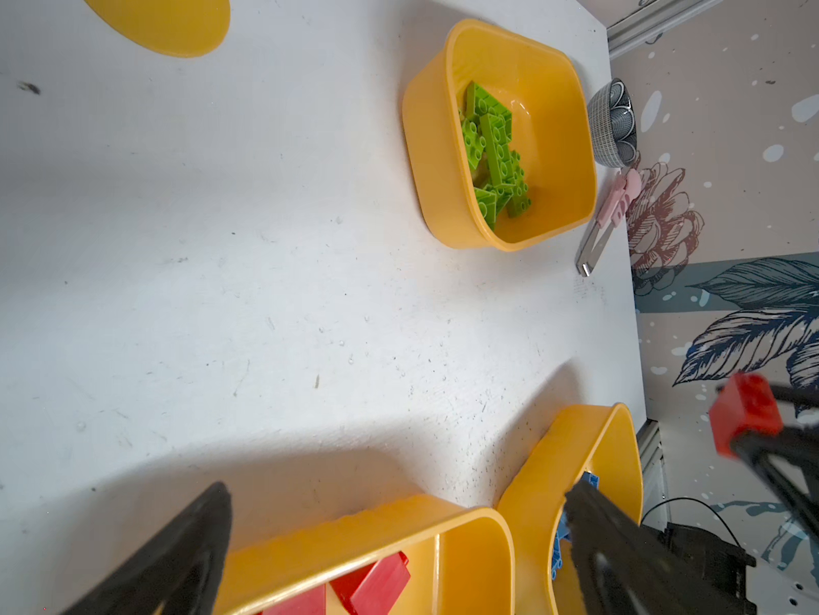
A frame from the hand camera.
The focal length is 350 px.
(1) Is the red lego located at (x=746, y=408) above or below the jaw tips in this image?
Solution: The red lego located at (x=746, y=408) appears above the jaw tips in the image.
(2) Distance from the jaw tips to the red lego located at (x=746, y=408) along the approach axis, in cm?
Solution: 8.4 cm more.
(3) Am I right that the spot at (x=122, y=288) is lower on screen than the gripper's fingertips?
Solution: No.
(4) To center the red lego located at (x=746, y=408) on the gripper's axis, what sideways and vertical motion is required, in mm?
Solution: Move the gripper 197 mm to the right and 50 mm down.
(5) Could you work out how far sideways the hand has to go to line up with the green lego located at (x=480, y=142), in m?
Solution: 0.079 m to the right.
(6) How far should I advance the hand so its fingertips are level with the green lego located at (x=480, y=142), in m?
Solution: Roughly 0.284 m ahead of the tips.
